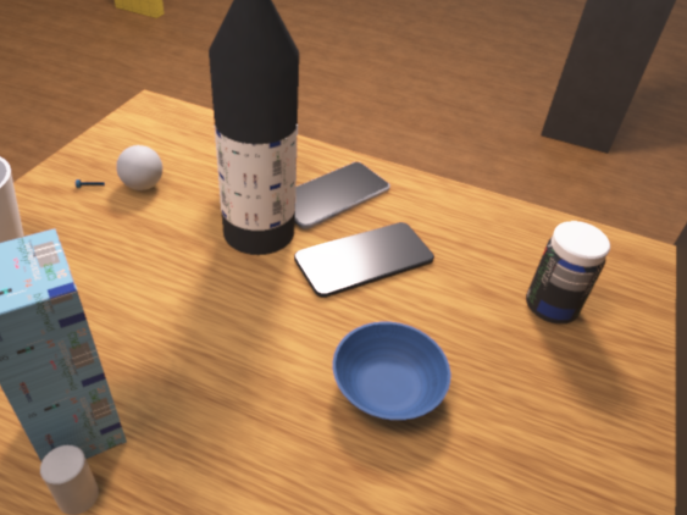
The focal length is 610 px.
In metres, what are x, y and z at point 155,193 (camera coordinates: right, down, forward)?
(-0.244, -0.083, 0.794)

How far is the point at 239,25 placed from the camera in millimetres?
554

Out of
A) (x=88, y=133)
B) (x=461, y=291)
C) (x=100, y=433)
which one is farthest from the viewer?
(x=88, y=133)

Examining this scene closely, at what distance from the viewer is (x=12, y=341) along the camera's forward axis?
1.329 ft

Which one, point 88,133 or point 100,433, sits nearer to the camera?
point 100,433

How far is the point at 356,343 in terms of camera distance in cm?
61.5

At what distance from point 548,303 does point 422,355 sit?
156mm

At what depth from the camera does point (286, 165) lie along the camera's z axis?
0.655m

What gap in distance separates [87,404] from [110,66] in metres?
2.104

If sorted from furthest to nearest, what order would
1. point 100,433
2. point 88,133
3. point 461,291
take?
point 88,133 → point 461,291 → point 100,433

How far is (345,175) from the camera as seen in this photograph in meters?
0.840

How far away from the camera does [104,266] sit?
27.27 inches

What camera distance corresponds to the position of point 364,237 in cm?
75.0

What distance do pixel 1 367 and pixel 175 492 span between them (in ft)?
0.591

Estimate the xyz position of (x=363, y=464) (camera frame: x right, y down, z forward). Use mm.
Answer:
(17, 184, 543)

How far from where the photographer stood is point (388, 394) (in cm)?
59.3

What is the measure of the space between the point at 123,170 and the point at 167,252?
12.8 centimetres

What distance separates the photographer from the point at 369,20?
2784 mm

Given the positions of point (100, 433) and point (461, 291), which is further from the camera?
point (461, 291)

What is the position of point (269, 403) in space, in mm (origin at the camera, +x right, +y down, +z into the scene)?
(-71, 138, 580)

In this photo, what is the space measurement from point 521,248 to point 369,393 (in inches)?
11.94

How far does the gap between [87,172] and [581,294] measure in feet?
2.083
